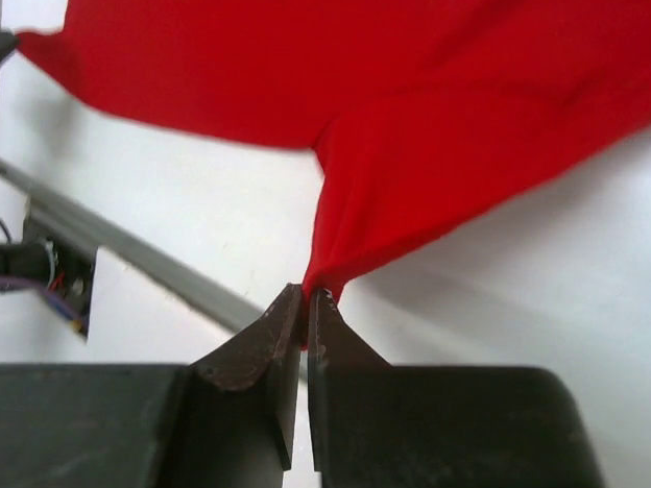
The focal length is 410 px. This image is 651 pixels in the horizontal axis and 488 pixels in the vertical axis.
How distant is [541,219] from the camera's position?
20.8 cm

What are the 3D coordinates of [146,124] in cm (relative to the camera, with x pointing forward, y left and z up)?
(39.3, 17.3, 11.5)

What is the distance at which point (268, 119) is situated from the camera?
30.3 centimetres

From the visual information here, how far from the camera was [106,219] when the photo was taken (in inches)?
17.84

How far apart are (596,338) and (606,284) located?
28mm

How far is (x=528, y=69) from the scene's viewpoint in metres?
0.201

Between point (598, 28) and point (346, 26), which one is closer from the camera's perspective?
point (598, 28)

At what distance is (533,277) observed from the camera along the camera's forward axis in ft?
0.697

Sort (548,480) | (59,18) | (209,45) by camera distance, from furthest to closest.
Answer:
(59,18) → (209,45) → (548,480)

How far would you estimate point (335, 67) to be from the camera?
267 millimetres

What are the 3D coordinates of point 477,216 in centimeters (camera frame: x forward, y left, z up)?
(22.0, -8.2, 1.5)

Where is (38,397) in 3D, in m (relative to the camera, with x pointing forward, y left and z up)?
(0.033, 0.023, -0.013)

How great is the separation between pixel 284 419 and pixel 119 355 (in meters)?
0.427

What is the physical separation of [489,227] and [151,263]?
1.078 ft

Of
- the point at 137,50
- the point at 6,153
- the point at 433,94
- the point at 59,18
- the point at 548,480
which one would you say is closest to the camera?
the point at 548,480

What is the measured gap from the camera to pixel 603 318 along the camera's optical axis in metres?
0.196

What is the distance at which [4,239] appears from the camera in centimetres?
60.0

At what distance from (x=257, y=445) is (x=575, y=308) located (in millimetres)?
196

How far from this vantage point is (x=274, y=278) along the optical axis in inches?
12.42

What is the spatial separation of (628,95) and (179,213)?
1.095 feet

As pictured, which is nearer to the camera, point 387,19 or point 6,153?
point 387,19

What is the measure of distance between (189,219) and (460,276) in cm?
24.5
